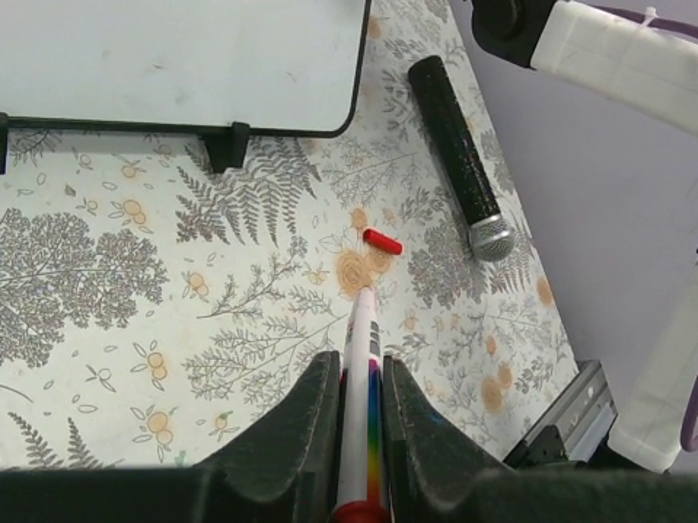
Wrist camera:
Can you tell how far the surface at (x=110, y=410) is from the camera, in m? 0.315 metres.
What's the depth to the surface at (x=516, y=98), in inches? 31.3 inches.
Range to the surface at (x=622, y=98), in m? 0.434 metres.
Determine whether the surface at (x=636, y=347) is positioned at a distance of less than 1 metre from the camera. Yes.
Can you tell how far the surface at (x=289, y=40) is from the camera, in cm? 40.7 centimetres.
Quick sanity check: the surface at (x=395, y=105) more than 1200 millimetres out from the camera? No.
